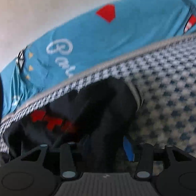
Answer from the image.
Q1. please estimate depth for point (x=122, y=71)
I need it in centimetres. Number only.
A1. 29.7

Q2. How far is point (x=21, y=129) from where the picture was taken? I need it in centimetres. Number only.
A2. 23.3

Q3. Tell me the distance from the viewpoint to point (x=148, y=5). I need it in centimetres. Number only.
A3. 26.9

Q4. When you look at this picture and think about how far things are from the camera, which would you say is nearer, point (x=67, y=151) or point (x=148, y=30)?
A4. point (x=67, y=151)

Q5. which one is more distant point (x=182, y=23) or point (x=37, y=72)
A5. point (x=37, y=72)

